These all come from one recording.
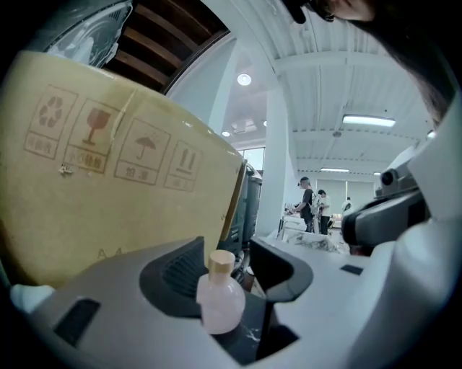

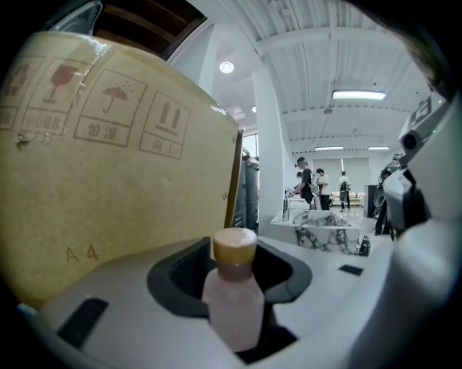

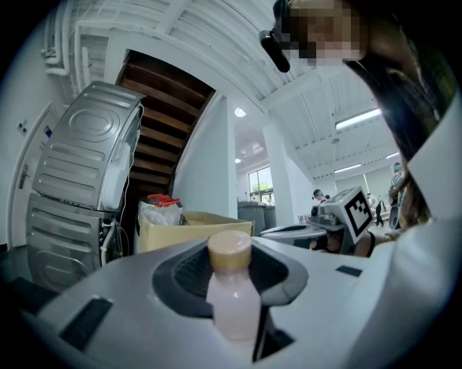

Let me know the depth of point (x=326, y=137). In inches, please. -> 84 in
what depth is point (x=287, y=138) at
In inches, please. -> 89 in
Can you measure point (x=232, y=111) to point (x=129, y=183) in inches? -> 82 in
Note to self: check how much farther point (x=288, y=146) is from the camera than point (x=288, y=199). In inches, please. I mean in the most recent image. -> 43 in
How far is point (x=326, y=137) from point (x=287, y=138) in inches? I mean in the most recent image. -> 45 in
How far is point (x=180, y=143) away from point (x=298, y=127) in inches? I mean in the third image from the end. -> 120 in
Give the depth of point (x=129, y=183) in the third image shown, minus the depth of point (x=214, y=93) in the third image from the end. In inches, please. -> 41 in
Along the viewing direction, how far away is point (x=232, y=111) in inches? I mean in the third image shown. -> 47 in
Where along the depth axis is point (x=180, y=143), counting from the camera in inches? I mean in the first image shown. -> 5 in
